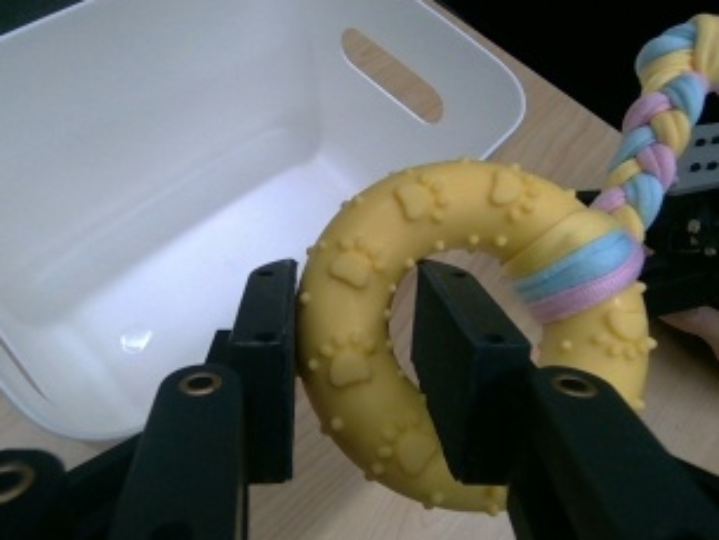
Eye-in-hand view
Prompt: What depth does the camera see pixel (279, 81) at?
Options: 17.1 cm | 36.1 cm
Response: 36.1 cm

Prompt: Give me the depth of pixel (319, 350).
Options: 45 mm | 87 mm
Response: 87 mm

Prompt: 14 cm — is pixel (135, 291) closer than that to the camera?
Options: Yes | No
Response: No

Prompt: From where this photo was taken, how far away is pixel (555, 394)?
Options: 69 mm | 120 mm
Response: 69 mm

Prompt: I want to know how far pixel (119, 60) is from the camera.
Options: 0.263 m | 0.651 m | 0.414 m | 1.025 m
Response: 0.263 m

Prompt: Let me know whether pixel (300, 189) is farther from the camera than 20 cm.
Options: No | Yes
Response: Yes

